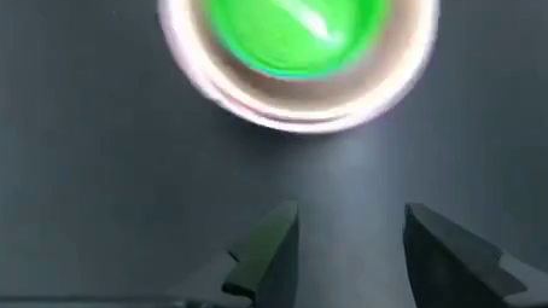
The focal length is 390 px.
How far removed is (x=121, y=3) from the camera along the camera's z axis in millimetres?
332

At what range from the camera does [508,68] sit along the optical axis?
338 millimetres

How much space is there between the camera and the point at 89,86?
0.322 m

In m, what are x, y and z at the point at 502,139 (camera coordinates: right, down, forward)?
(0.201, -0.013, 0.326)

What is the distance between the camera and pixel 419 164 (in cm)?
32.1

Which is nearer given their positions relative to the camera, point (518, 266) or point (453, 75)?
point (518, 266)

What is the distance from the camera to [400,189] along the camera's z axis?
319mm

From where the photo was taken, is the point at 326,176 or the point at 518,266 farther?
the point at 326,176

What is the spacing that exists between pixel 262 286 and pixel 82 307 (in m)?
0.031

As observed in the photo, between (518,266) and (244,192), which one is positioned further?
(244,192)

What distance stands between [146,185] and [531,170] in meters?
0.323

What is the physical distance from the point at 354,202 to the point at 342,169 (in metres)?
0.028

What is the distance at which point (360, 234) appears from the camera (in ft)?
1.028

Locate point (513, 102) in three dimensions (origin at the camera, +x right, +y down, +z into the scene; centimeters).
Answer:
(21.5, -4.7, 33.2)

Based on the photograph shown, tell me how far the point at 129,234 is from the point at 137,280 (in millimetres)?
35

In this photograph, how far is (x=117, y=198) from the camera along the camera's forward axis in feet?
1.017

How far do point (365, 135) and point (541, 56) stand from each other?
0.189m

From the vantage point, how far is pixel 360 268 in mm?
310

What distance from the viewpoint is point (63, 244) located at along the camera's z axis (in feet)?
0.995

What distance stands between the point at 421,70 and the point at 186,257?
25.0cm

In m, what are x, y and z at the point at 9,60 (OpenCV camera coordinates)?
(-0.206, -0.073, 0.323)
